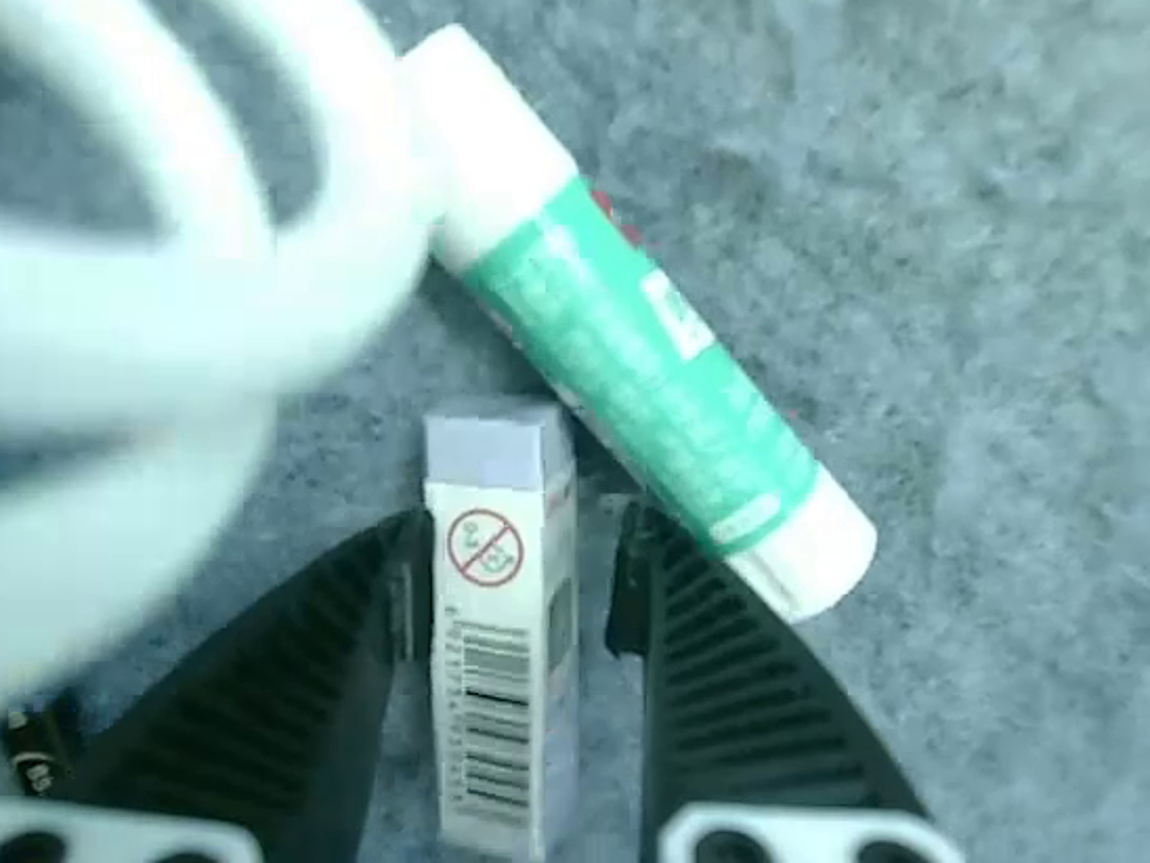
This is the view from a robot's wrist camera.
the green-and-white glue stick real-world length (metres): 0.080
